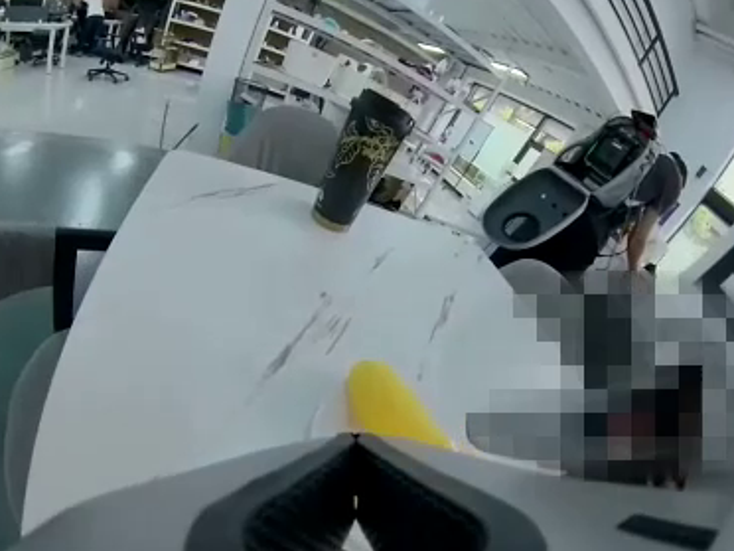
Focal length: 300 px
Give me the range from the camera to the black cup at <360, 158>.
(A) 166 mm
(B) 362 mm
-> B
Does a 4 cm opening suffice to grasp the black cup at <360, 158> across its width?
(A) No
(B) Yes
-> A
